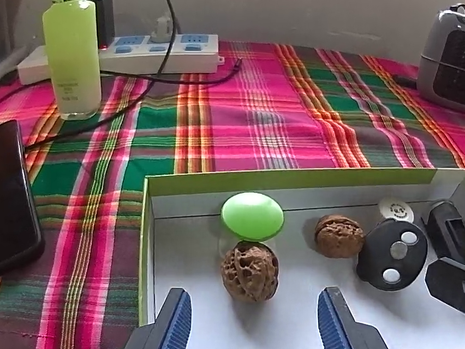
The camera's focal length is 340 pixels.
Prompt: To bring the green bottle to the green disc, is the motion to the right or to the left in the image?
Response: Right.

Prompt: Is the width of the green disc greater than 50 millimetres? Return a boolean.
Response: False

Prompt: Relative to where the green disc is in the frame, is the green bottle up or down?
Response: Up.

